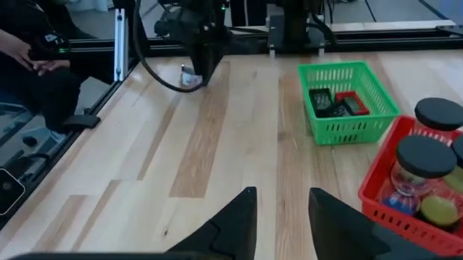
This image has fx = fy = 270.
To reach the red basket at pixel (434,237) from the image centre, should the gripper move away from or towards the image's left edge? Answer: Away from
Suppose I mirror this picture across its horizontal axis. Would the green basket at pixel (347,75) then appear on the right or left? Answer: Right
